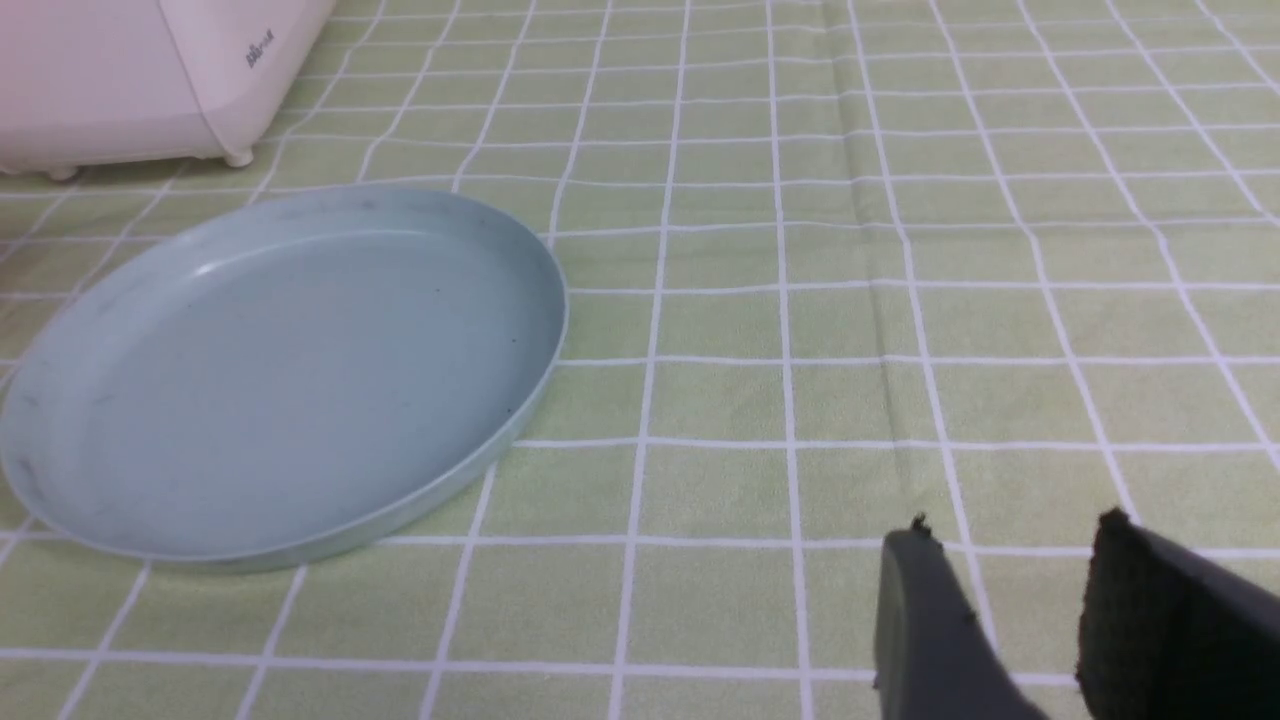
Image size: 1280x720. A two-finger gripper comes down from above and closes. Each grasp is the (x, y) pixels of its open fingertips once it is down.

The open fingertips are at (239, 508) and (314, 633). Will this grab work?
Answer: Yes

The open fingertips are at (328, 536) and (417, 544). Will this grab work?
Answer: No

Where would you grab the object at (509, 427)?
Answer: [[361, 508], [384, 575]]

